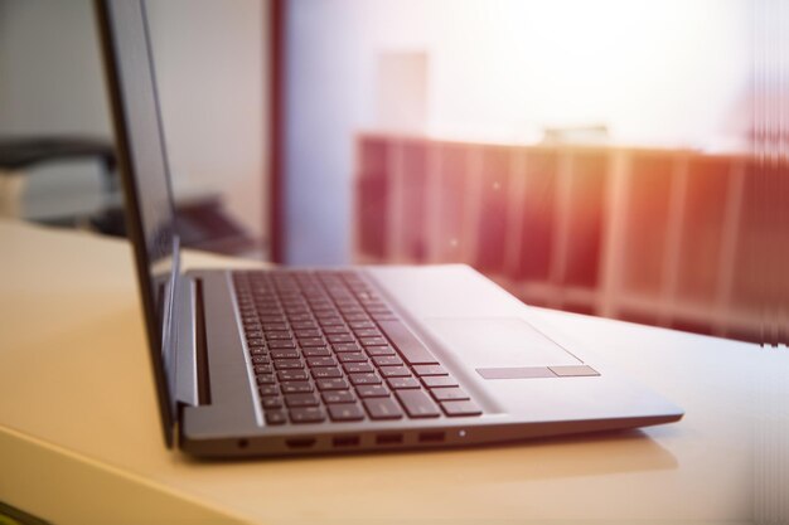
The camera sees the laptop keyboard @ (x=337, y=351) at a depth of 670 mm.
